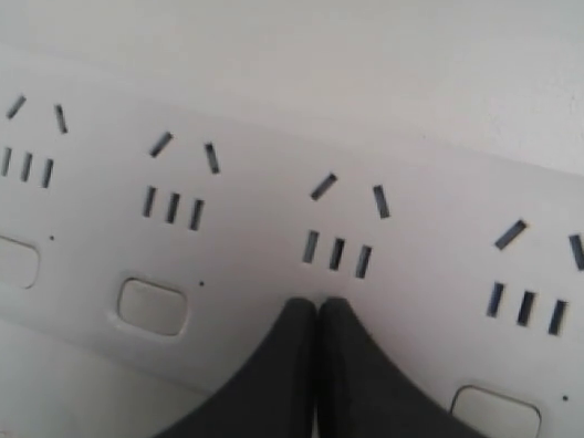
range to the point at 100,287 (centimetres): 14.3
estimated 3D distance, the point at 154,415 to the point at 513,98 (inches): 4.7
